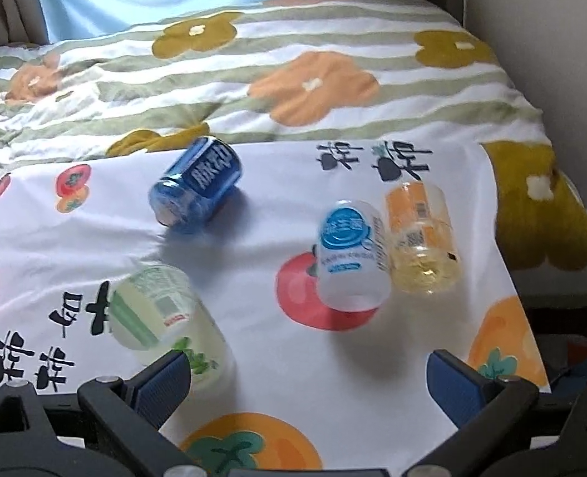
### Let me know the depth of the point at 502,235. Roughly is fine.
515 millimeters.

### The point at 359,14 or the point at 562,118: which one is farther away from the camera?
The point at 359,14.

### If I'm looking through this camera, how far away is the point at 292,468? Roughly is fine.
270 millimeters.

